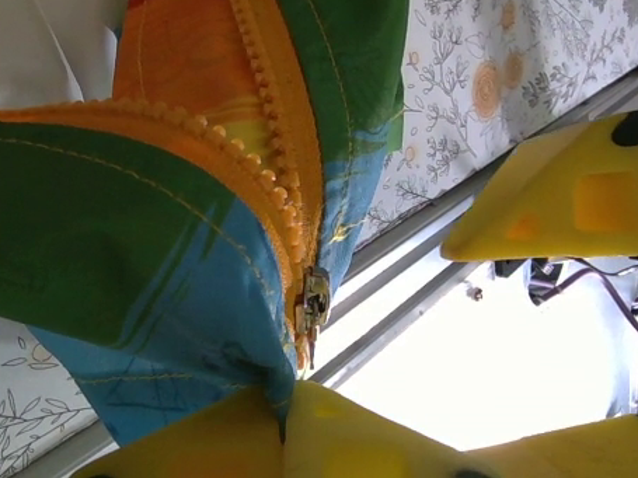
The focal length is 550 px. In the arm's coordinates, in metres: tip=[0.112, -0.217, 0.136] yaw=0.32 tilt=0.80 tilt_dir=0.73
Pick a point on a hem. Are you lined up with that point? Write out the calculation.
Hem: at (194, 338)
Going straight down, the gripper lands at: (30, 275)
Gap right in the image ≈ -0.016 m (as if seen from straight overhead; perspective puts the point's pixel right of the landing spot)
Gap up in the image ≈ 0.017 m (as if seen from straight overhead; perspective puts the point's pixel below the landing spot)
Image right, in the arm's axes = (cos(yaw), sin(yaw)) = (cos(0.32), sin(0.32)) = (0.949, 0.315)
Image up, in the arm's axes = (-sin(yaw), cos(yaw)) = (-0.315, 0.949)
Move = gap right × image right + gap up × image up = -0.016 × (0.949, 0.315) + 0.017 × (-0.315, 0.949) = (-0.021, 0.011) m
New position = tip + move = (0.112, -0.217) + (-0.021, 0.011) = (0.091, -0.206) m
Distance to move = √((-0.021)² + 0.011²) = 0.024 m
Lined up (within 0.02 m)? 0.024 ≥ 0.02, so no
